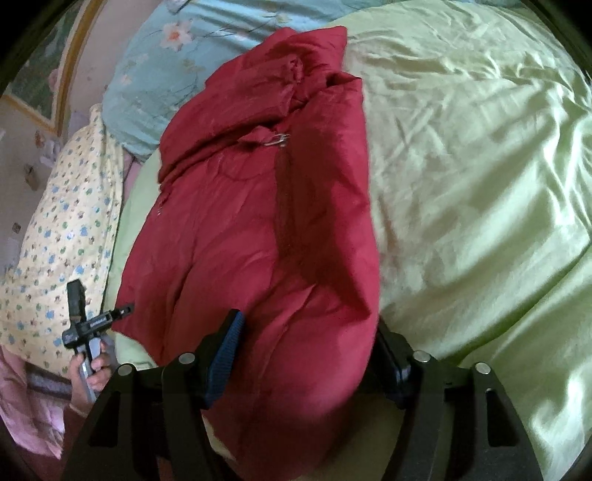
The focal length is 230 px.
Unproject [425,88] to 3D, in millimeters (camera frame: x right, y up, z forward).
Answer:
(129, 169, 162)

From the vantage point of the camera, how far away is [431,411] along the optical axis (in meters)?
0.046

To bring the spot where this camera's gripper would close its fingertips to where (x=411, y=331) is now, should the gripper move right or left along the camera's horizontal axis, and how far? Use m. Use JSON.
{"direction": "right", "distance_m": 0.057}

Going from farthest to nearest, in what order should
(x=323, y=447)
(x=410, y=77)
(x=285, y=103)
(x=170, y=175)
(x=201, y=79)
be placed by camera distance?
(x=201, y=79) > (x=170, y=175) > (x=285, y=103) > (x=410, y=77) > (x=323, y=447)

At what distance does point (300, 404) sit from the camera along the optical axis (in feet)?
0.264

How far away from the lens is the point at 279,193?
7.52 inches

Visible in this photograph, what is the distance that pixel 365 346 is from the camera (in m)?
0.089

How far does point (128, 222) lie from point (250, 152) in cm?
71.2

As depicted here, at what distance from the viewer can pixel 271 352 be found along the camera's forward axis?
0.095 m

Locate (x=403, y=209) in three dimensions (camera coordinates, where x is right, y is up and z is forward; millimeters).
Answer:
(67, 28, 135)

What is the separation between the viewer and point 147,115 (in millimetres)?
573

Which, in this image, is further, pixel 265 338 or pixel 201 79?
pixel 201 79

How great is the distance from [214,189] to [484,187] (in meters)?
0.279

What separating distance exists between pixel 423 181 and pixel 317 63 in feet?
0.800

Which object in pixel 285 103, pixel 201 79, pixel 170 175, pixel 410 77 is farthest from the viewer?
pixel 201 79

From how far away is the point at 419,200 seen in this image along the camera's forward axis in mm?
129

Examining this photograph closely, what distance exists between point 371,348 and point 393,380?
2.3 centimetres

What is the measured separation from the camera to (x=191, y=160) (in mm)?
337

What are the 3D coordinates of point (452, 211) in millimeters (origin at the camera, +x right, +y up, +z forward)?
(89, 24, 110)

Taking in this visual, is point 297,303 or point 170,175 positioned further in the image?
point 170,175

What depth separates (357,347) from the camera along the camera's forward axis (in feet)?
0.286

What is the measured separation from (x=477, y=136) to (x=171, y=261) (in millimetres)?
360

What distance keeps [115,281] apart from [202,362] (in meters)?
0.741

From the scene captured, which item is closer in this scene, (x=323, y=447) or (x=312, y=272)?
(x=323, y=447)

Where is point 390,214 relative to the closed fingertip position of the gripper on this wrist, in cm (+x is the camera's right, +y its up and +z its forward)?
(5.8, 6.1, 1.1)

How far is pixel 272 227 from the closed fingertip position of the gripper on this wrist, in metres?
0.078

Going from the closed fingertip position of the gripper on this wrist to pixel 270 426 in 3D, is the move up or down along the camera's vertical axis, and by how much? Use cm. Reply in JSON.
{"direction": "down", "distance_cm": 4.4}
